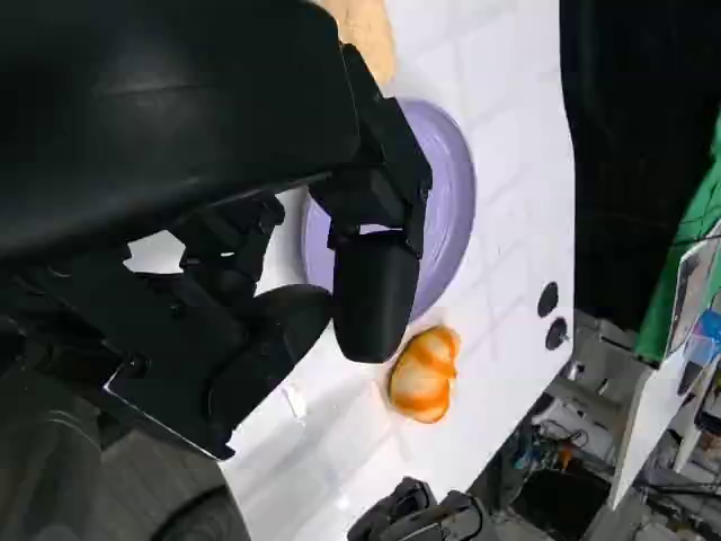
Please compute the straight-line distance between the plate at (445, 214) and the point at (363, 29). 196 mm
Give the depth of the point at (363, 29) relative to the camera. 259 mm
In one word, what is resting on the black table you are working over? White
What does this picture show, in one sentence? It shows a black robot gripper over a white table with a round purple dish and a striped, bread-like item.
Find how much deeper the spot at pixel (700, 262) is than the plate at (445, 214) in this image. 385 mm
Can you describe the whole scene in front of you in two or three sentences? My black gripper is in front of a white table that holds a purple plate and a bread-like item with orange-brown stripes. A tan object is partly visible at the top edge, and another black mechanical device shows at the bottom. Off to the right there is a dark area, something green and a cluttered background.
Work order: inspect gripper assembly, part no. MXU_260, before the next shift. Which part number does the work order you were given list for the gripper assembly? The part number listed is MXU_260.
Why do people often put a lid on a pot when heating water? To make it boil faster.
